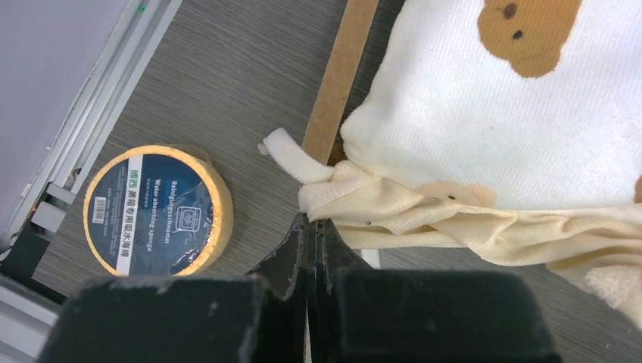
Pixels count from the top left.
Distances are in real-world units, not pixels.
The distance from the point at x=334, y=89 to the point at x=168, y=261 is 0.186 m.
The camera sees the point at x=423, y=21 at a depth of 0.128 m.
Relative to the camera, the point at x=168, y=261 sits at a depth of 0.242 m.
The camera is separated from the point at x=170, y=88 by 0.288 m.
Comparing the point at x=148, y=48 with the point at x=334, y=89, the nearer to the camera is the point at x=334, y=89.
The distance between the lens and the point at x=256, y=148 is 0.286 m.
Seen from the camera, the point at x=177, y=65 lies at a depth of 0.289 m.
